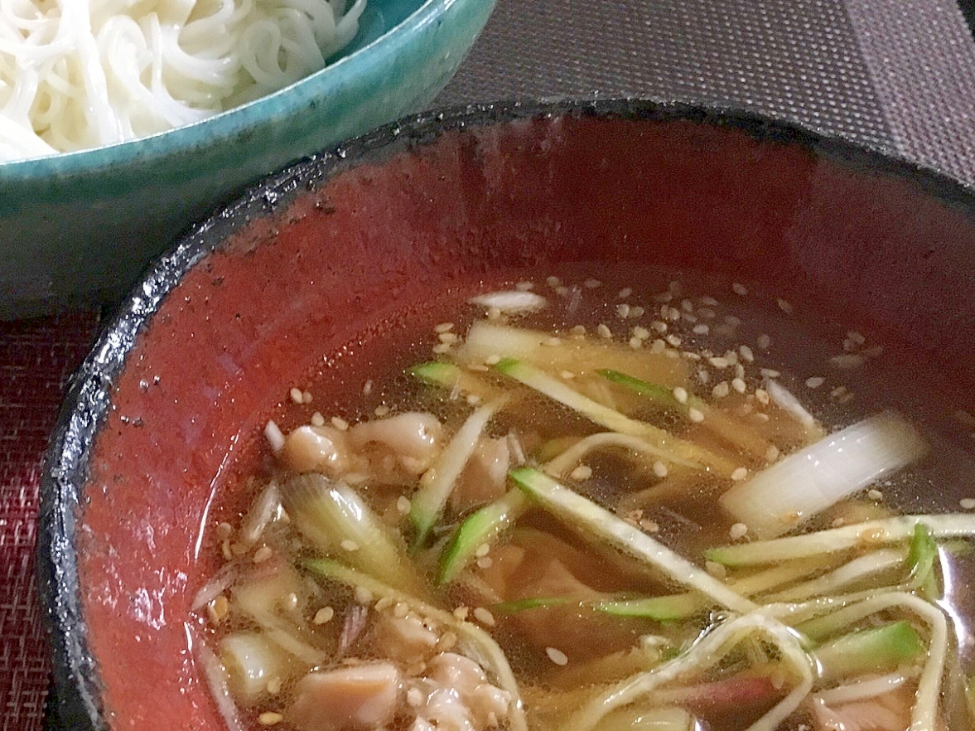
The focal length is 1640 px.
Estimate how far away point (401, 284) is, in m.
0.27
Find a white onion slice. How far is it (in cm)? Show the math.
Pixel: (822, 474)
Edges: (731, 515), (915, 429)
Apparent size = sqrt((915 - 731)**2 + (515 - 429)**2) = 203 px
Real size ~ 3.2 cm
Distance from the camera = focal length * real size / apparent size = 1640 * 3.2 / 203 = 25.9 cm
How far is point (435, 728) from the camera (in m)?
0.23
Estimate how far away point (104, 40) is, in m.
0.30
